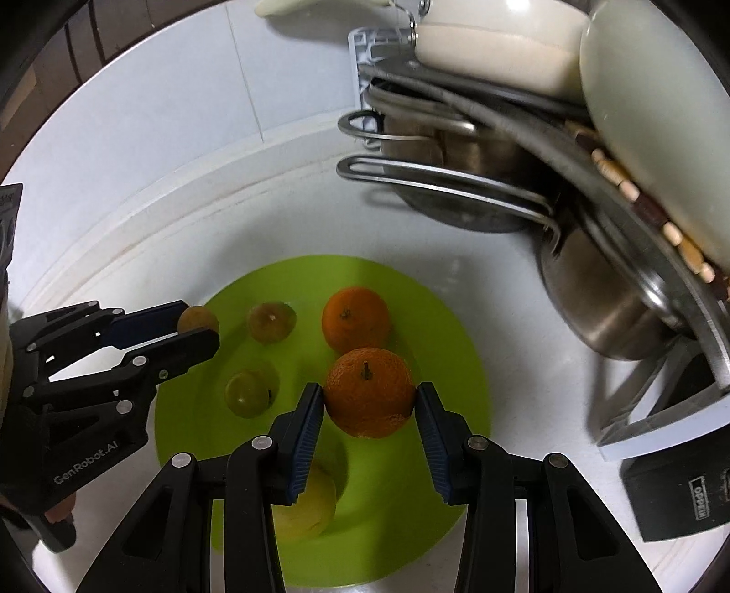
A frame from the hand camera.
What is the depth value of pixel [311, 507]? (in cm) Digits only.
10.0
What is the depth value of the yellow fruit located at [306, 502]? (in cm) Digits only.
10.0
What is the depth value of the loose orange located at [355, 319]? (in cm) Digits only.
15.4
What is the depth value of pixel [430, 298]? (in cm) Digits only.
17.8
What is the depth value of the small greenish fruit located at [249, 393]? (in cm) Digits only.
14.7
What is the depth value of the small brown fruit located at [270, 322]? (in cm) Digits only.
17.2
